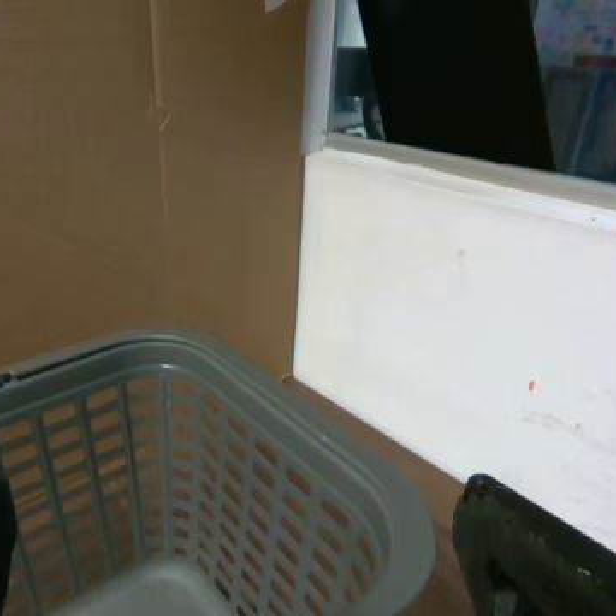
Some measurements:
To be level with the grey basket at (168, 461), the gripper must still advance 0.314 metres.
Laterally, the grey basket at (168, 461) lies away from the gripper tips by 0.056 metres left.
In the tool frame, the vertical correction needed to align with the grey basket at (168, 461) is 0.268 metres down.
